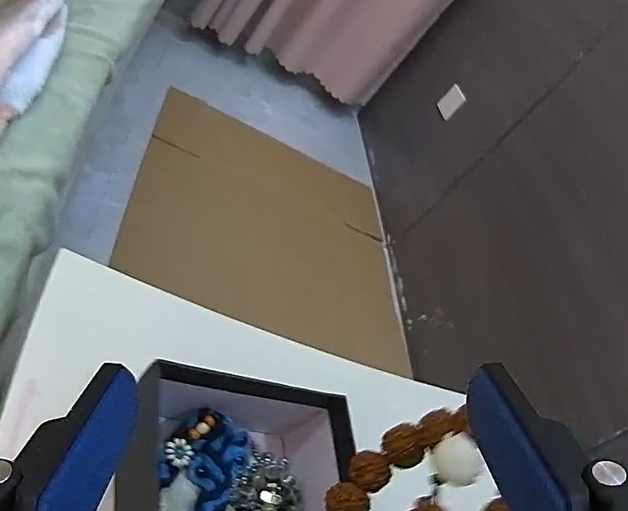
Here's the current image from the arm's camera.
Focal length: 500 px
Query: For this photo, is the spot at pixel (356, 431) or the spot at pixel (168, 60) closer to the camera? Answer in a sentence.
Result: Between the spot at pixel (356, 431) and the spot at pixel (168, 60), the one that comes first in depth is the spot at pixel (356, 431).
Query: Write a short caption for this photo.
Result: A box of trinkets and a brown beaded string on a white table in a bedroom.
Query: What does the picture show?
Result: A gripper's view over a white surface with a black-rimmed box of accessories and a string of brown beads, with flat cardboard on the floor beyond, between a green-covered bed and a dark wall.
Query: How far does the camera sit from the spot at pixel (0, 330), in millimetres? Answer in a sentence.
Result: The image puts the spot at pixel (0, 330) at a depth of 231 mm.
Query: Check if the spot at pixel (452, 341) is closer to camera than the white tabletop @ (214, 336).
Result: No.
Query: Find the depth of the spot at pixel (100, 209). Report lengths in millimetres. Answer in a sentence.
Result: The camera is separated from the spot at pixel (100, 209) by 876 mm.
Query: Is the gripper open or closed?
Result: It's open.
